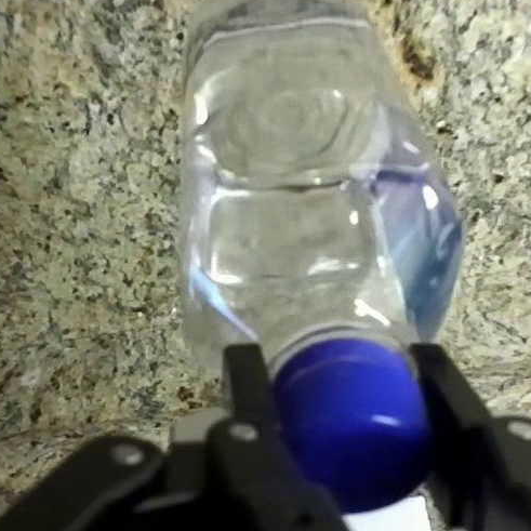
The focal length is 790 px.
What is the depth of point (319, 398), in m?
0.14
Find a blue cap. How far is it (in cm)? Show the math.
Location: (349, 402)
Endpoints: (332, 339), (375, 507)
Span in the image = √((375 - 332)² + (507 - 339)²) = 173 px
Real span ≈ 3.3 cm
Depth = focal length × real span / span in the image = 790 × 3.3 / 173 = 15.1 cm
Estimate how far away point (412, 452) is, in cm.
14.4
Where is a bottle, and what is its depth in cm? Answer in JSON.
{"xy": [320, 238], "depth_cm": 17.6}
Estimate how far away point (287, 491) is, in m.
0.10
